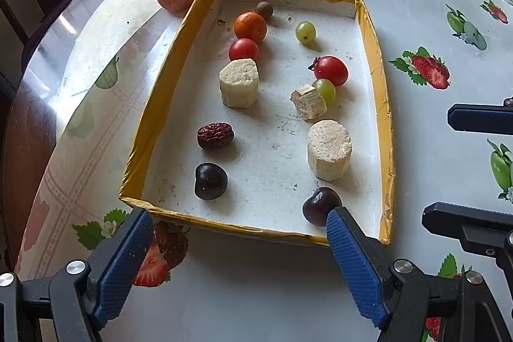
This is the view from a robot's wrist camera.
If this photo were mirrored horizontally, which would appear on the right, the pale cut chunk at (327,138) or the small brown fruit at (212,136)?
the small brown fruit
Which side of the pale cut chunk, left or right, should a spoon go if it must sit between the pale cut chunk and the small brown fruit at (212,136) in the picture?
left
